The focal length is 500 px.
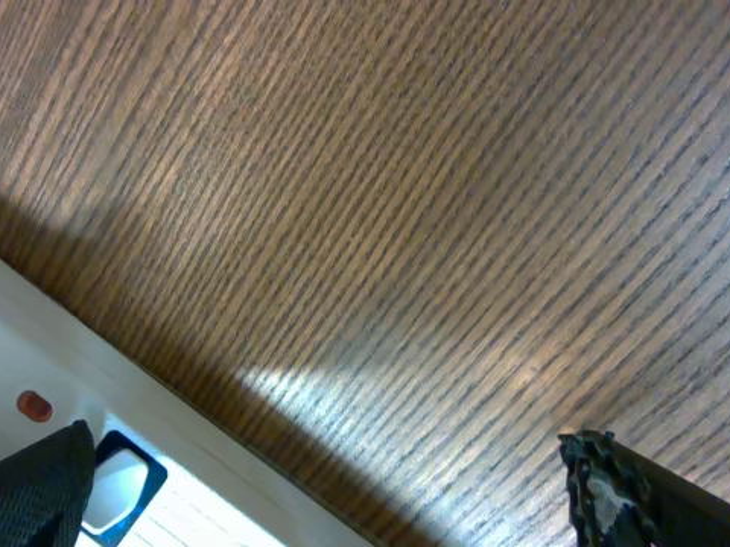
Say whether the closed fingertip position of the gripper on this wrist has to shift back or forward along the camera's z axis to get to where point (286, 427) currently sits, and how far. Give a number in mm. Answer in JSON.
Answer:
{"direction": "forward", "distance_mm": 17}

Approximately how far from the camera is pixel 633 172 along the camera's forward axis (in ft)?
0.300

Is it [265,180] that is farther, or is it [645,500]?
[265,180]

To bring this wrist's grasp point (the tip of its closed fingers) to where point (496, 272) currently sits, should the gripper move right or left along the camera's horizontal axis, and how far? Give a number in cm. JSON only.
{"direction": "right", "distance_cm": 3.2}

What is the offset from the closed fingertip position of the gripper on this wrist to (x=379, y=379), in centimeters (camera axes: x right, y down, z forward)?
(0.9, -1.2, 1.2)

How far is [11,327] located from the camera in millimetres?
97

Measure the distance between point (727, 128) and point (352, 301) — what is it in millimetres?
74

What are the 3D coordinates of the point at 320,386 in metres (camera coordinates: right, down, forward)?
(-0.010, 0.025, 0.109)

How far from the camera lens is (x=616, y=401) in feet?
0.330

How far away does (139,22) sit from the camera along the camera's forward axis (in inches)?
3.90

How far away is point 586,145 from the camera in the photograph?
0.301ft

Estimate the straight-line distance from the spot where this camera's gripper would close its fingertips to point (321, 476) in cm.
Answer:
2.2

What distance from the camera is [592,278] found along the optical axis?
96 millimetres

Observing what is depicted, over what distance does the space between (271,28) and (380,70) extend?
2.4 cm

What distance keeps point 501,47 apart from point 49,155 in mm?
99

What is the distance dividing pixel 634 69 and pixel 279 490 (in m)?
0.109

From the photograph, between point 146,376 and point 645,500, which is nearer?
point 645,500

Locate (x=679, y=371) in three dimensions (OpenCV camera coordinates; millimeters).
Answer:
(60, 19, 98)

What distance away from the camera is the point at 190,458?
100 millimetres

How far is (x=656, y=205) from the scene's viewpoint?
9.2cm

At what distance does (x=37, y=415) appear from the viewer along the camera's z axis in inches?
3.79

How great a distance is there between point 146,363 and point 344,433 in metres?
0.049

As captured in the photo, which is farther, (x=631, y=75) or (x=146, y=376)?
(x=146, y=376)

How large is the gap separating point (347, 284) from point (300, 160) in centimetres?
2.8

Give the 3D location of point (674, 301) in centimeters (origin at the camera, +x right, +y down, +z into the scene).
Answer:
(5.7, 0.5, 9.5)
